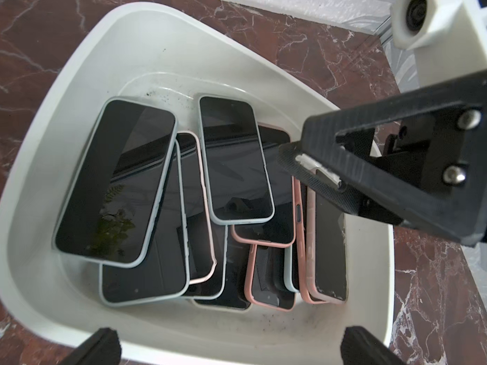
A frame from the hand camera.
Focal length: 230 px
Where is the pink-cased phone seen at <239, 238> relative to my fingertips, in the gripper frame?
1.0 centimeters right, 5.2 centimeters down, 14.5 centimeters forward.
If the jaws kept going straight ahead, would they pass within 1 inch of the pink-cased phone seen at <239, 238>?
No.
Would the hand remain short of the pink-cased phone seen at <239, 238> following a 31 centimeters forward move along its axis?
No.
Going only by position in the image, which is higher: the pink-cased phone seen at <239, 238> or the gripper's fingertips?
The pink-cased phone seen at <239, 238>.
